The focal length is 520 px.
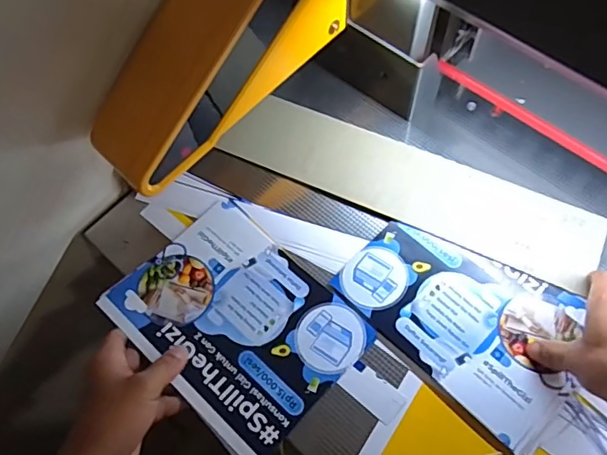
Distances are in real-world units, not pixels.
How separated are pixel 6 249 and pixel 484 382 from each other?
1.481 feet

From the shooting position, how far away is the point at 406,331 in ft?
1.555

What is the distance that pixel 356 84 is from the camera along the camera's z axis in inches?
24.08

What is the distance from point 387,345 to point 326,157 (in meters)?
0.210

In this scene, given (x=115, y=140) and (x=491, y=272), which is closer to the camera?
(x=115, y=140)

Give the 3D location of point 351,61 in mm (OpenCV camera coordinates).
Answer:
(54, -187, 589)

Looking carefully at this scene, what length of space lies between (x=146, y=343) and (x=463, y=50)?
48.8 cm

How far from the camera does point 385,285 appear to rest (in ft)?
1.612

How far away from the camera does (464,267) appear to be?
49.8 centimetres

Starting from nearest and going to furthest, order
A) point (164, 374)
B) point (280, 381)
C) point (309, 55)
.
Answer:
point (164, 374) → point (280, 381) → point (309, 55)

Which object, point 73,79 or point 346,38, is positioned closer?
point 73,79

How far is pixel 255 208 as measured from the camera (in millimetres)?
548

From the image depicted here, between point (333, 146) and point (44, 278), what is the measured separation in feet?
1.115

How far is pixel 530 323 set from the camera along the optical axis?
1.548 ft

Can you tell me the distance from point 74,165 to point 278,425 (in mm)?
310

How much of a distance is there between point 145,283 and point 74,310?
0.159 meters

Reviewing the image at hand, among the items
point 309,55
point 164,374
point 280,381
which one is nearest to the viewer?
point 164,374

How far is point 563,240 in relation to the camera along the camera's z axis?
1.666 feet

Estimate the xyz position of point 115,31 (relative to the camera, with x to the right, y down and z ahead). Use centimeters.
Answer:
(-16.8, -17.6, 46.4)

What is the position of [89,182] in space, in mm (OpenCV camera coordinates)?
(-218, -45, 524)

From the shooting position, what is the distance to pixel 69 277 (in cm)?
57.4

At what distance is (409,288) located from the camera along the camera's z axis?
49.1 cm

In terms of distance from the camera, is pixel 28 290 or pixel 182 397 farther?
pixel 28 290
